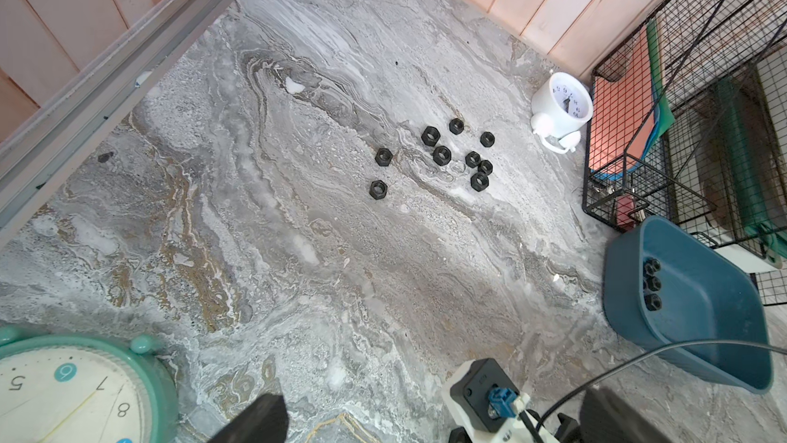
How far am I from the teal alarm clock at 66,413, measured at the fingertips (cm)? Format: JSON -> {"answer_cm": 24.8}
